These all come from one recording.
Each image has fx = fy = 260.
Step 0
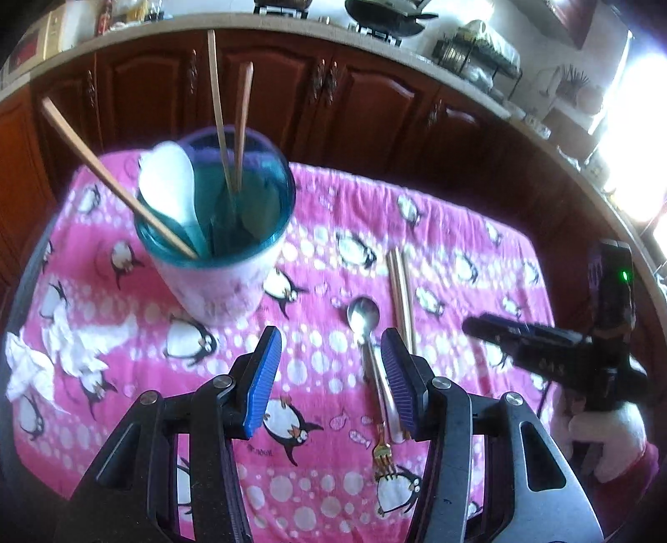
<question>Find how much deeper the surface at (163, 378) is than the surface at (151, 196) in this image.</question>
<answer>0.028 meters.</answer>
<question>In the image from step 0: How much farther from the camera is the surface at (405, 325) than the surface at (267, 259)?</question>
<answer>0.107 meters.</answer>
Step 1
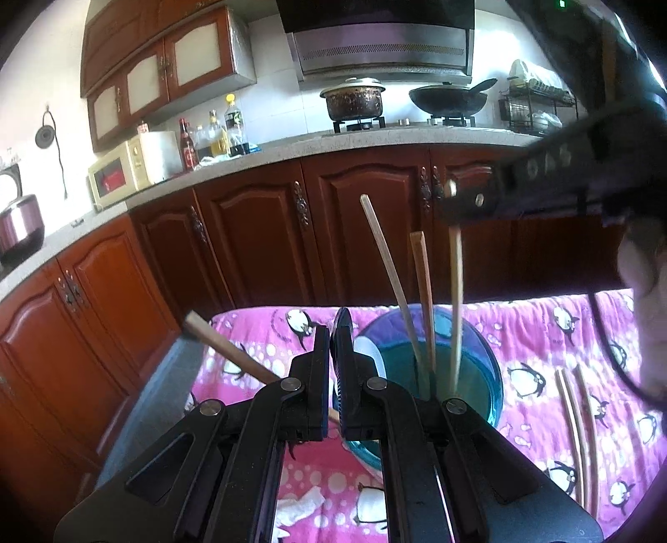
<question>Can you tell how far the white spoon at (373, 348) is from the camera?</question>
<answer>0.190 meters.</answer>
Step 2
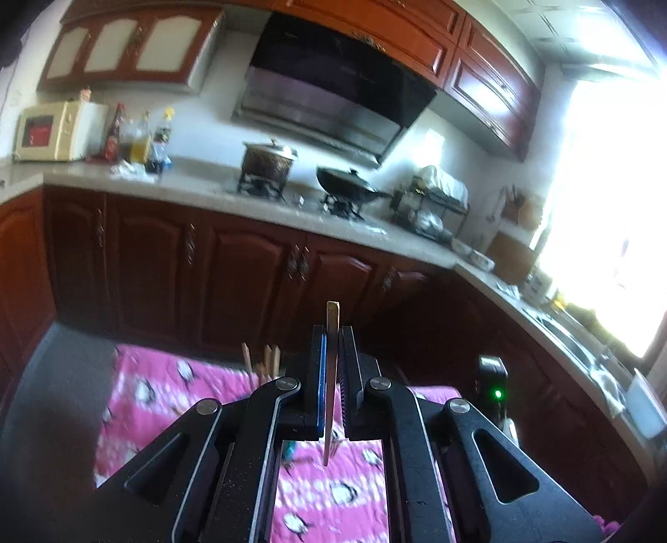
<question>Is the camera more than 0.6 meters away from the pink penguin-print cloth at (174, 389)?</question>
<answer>No.</answer>
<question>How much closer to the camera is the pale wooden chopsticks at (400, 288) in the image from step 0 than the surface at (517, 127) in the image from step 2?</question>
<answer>0.868 meters.</answer>
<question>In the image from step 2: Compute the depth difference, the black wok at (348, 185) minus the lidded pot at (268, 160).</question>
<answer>0.142 meters.</answer>
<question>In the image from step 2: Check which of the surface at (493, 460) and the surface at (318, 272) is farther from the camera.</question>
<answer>The surface at (318, 272).</answer>
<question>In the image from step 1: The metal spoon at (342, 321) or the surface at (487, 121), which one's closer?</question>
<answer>The metal spoon at (342, 321).</answer>
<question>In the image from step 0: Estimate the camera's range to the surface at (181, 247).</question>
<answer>0.165 meters.</answer>
